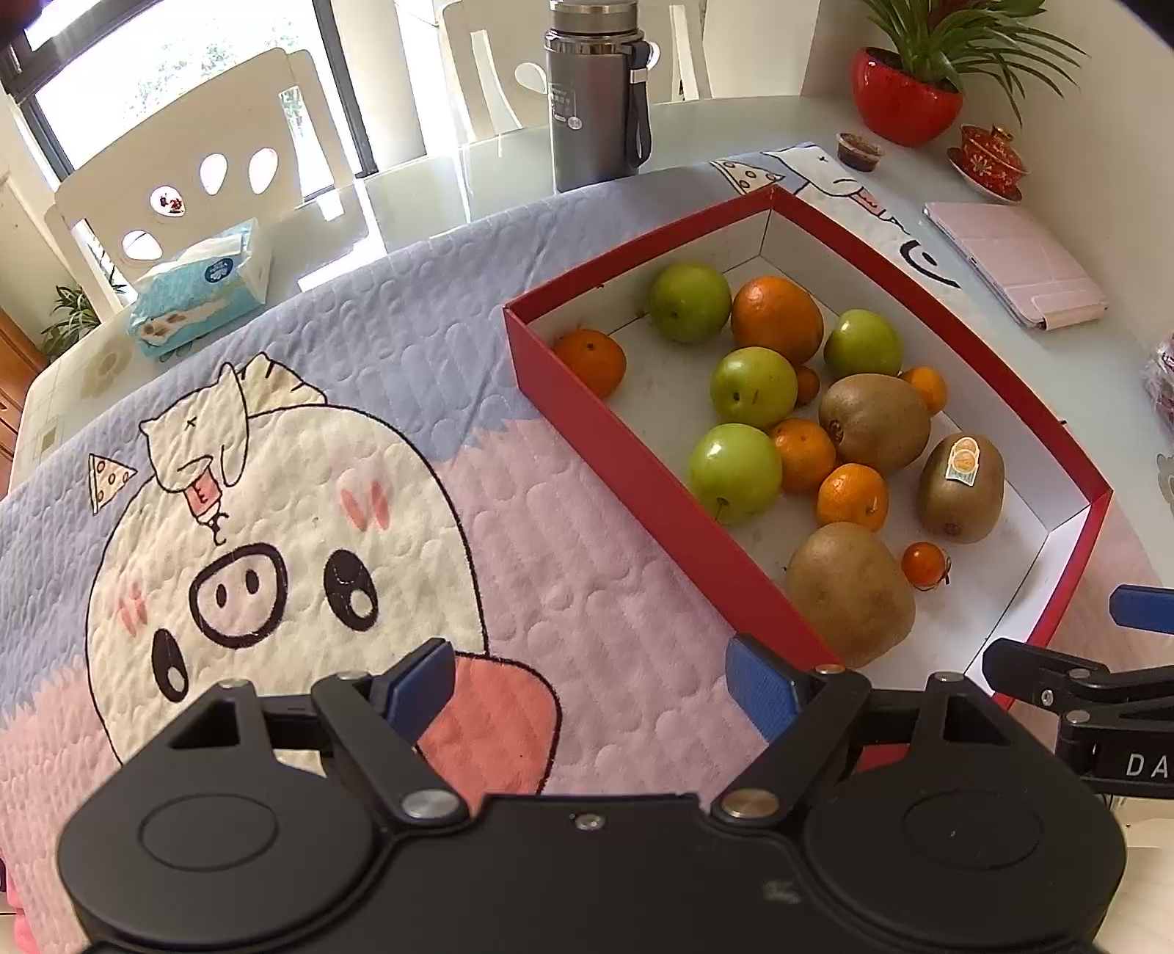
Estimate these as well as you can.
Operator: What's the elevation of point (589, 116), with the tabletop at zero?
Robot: about 61 mm
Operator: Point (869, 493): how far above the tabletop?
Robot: about 32 mm
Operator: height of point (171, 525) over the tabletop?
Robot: about 0 mm
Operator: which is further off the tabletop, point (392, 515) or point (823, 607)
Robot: point (823, 607)
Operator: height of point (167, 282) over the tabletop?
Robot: about 35 mm
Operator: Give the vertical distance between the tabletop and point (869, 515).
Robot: about 28 mm
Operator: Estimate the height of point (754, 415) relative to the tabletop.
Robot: about 25 mm
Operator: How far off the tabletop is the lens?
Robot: about 253 mm
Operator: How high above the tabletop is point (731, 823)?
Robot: about 186 mm
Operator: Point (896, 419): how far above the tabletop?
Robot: about 40 mm
